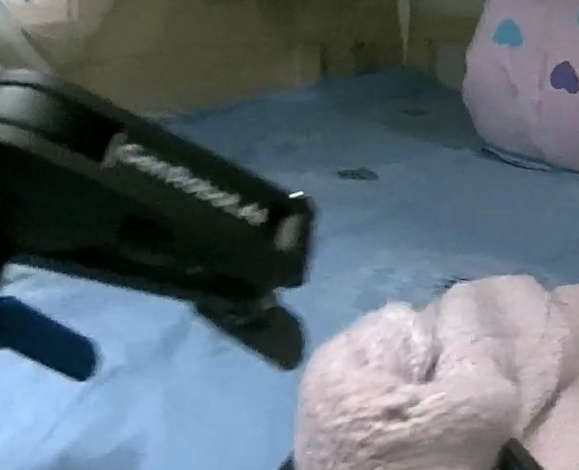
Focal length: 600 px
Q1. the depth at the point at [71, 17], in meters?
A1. Measured from the camera, the point at [71, 17] is 0.954 m away.

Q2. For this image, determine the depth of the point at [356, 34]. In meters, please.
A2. The point at [356, 34] lies at roughly 1.473 m from the camera.

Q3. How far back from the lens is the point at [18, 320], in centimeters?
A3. The camera is separated from the point at [18, 320] by 21.3 cm.

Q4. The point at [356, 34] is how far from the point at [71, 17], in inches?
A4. The point at [71, 17] and the point at [356, 34] are 30.1 in apart.

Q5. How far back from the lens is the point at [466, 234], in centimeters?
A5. In this image, the depth of the point at [466, 234] is roughly 54.1 cm.

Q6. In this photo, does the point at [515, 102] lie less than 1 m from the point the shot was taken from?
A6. Yep.

